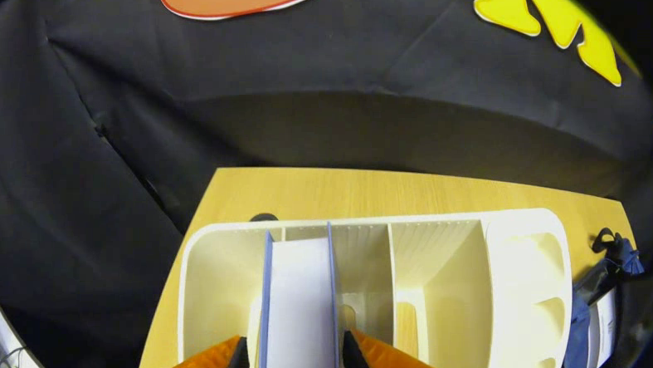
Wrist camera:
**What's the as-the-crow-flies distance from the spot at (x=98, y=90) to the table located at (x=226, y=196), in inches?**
16 inches

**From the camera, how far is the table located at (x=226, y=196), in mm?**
489 millimetres

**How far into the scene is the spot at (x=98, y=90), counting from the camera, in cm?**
35 centimetres

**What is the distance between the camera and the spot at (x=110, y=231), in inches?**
20 inches

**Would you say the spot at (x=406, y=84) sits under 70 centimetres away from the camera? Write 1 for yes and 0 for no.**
1

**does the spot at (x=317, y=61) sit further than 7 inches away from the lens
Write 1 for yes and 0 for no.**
1

